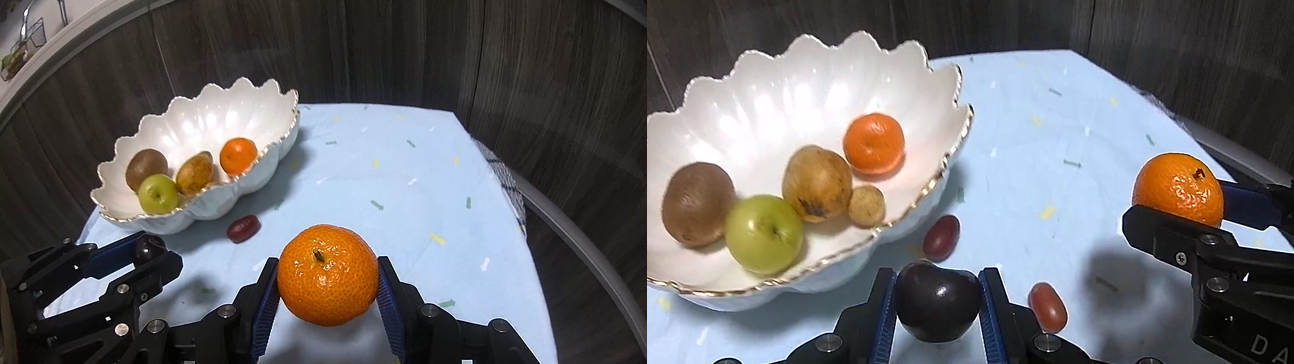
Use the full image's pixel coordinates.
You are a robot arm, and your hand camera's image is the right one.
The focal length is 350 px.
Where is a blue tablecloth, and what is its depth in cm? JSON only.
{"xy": [1027, 155], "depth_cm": 27.7}
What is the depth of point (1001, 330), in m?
0.082
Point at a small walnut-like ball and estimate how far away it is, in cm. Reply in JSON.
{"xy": [866, 205], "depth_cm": 21.1}
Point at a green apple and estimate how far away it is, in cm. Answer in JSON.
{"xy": [764, 233], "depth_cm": 17.5}
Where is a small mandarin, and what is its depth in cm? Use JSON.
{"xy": [875, 144], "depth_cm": 23.6}
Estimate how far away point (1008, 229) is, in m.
0.228
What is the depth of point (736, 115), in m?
0.298
